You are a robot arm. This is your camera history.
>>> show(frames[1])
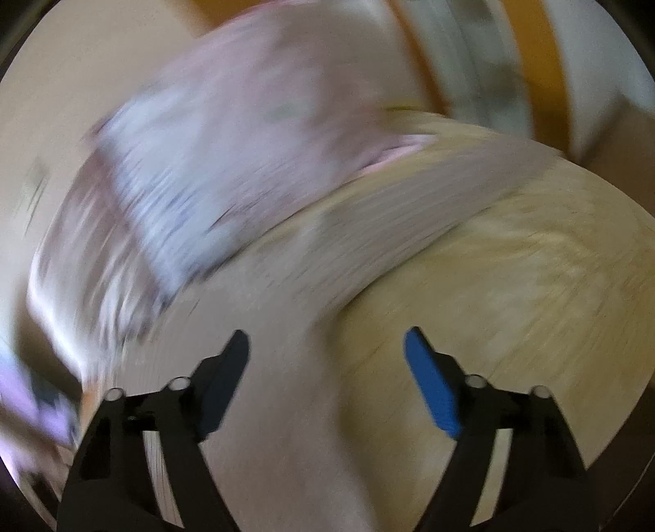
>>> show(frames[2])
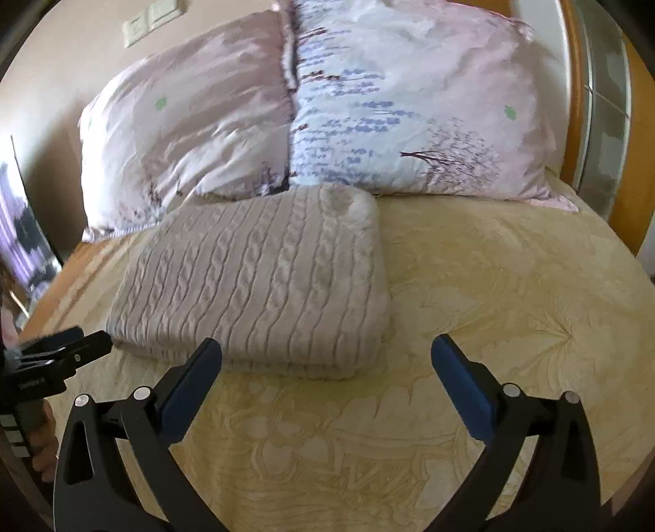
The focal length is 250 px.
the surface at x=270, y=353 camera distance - 13.6 cm
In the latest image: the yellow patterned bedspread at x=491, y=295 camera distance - 18.1 cm
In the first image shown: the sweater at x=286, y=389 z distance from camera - 19.0 cm
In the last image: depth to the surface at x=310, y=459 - 11.2 cm
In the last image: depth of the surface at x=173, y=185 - 33.8 cm
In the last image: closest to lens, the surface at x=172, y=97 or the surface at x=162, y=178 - the surface at x=172, y=97
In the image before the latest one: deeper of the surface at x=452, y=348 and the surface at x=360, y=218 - the surface at x=360, y=218
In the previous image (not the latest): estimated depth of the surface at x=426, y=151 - 31.5 cm
